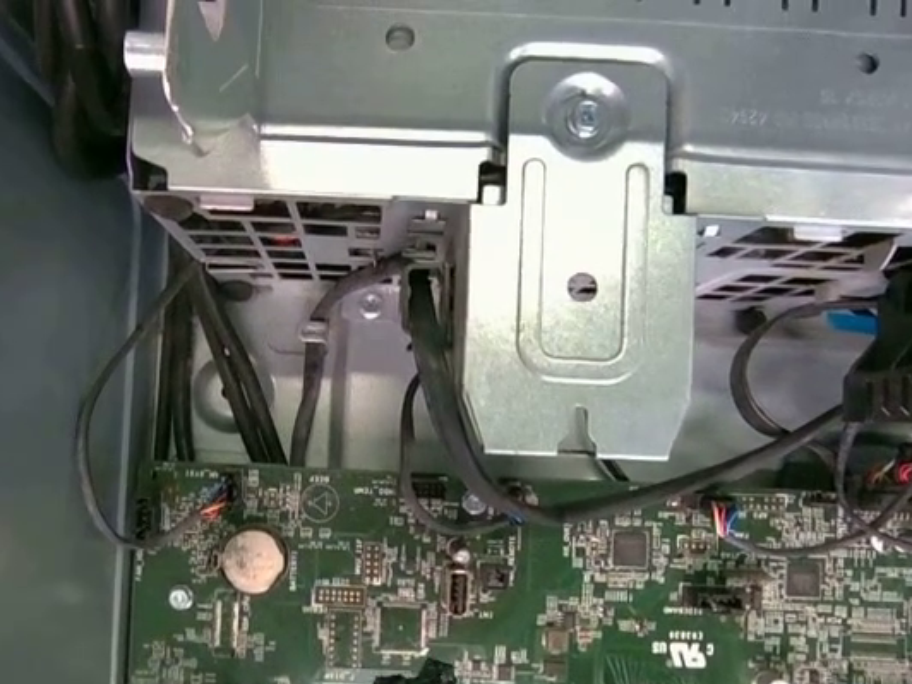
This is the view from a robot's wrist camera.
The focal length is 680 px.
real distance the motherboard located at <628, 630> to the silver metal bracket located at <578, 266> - 13.6cm
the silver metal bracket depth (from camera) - 14.2cm
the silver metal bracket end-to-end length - 8.2cm
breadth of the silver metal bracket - 4.8cm
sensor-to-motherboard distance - 22.3cm
